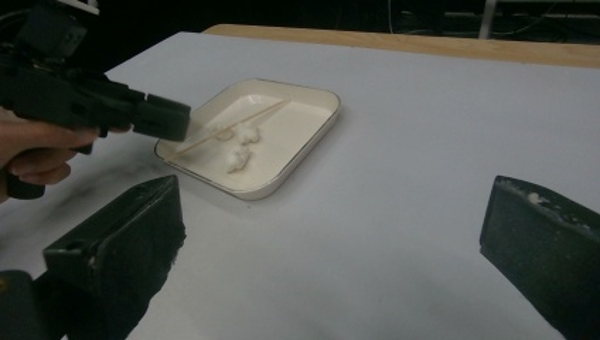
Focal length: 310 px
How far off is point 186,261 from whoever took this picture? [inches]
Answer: 9 inches.
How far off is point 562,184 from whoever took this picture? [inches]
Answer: 8 inches.
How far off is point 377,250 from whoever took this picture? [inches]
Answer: 8 inches.
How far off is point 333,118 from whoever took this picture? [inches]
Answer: 11 inches.
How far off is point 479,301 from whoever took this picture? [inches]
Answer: 7 inches.
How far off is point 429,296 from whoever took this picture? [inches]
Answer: 7 inches.
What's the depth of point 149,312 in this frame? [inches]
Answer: 8 inches.
